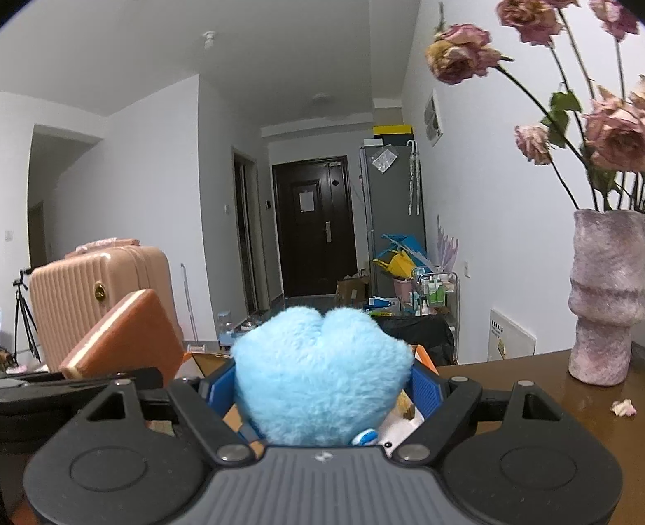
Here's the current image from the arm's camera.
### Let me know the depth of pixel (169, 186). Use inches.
102 inches

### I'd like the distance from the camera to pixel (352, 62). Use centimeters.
265 centimeters

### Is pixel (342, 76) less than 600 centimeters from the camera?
yes

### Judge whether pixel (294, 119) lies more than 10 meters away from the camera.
no

